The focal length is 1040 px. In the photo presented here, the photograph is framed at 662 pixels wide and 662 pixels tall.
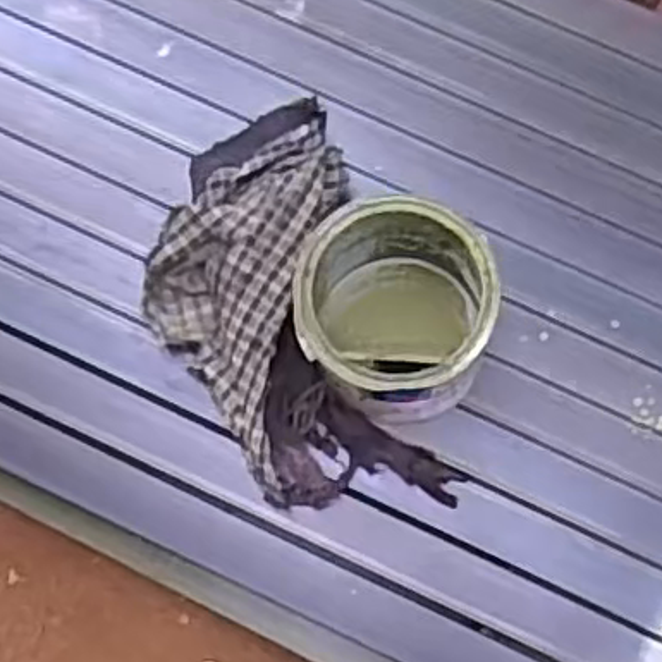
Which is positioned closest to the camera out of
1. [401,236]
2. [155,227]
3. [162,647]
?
[401,236]

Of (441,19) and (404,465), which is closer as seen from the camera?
(404,465)

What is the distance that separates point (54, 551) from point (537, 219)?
69.8 centimetres

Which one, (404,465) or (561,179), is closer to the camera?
(404,465)

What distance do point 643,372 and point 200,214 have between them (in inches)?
18.20

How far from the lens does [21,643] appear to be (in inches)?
50.23

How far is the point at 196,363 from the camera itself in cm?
103.0

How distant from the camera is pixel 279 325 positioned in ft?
3.210

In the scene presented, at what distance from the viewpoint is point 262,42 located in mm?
1127

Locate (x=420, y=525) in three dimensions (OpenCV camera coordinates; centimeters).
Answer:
(8.7, 18.8, 100.2)

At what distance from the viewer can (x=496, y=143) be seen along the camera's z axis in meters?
1.143

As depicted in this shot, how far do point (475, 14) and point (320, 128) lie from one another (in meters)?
0.225

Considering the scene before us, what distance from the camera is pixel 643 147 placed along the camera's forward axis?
1127 millimetres

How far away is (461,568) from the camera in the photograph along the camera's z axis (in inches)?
39.37

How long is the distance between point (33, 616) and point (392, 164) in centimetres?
69.1

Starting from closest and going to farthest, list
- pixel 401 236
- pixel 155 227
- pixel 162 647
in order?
pixel 401 236, pixel 155 227, pixel 162 647

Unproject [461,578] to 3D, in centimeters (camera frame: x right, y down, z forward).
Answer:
(12.7, 24.1, 100.0)

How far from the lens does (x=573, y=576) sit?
981 mm

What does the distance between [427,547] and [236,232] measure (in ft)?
1.164

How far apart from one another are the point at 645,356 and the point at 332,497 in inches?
13.36

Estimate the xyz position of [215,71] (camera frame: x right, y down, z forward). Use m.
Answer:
(-0.119, -0.272, 1.122)

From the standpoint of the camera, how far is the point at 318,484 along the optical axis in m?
1.006

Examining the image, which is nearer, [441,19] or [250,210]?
[250,210]
